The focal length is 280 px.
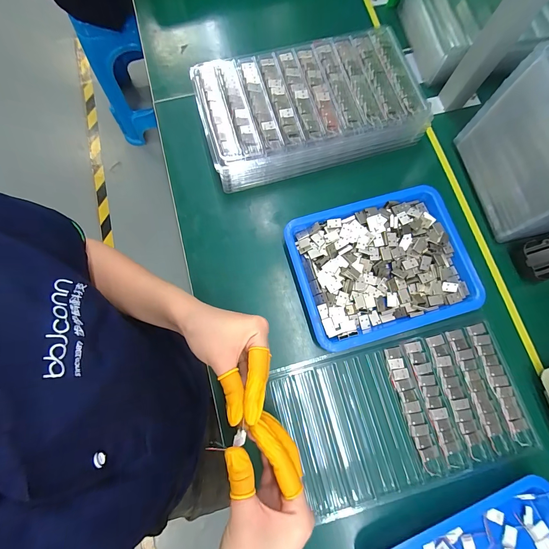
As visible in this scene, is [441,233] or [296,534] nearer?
[296,534]

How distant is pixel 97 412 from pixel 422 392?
0.336m

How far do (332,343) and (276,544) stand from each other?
0.606 ft

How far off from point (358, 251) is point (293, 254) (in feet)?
0.273

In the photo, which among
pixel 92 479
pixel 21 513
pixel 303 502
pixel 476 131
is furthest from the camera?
pixel 476 131

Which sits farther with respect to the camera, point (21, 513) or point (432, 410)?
point (432, 410)

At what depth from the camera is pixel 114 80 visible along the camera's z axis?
3.643ft

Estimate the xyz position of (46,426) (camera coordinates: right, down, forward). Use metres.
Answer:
(-0.144, 0.095, 0.178)

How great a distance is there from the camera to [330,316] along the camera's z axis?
13.70 inches

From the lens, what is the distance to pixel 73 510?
182mm

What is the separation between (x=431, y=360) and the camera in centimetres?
34.6

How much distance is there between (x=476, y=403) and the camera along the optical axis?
33.4 cm

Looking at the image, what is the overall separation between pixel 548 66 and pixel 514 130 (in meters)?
0.065

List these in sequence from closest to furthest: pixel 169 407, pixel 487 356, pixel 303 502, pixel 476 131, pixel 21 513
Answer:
pixel 21 513
pixel 303 502
pixel 169 407
pixel 487 356
pixel 476 131

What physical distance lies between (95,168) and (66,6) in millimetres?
571

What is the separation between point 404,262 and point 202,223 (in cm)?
27.3

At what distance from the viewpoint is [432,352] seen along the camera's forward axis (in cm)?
34.9

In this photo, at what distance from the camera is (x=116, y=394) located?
0.794ft

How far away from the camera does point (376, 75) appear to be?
0.391 metres

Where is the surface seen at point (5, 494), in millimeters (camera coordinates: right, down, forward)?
(-138, 112, 145)

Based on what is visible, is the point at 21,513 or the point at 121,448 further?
the point at 121,448

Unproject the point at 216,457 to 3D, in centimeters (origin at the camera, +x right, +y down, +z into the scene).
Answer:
(-10.0, 31.5, 48.7)

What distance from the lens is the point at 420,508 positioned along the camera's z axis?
317 mm
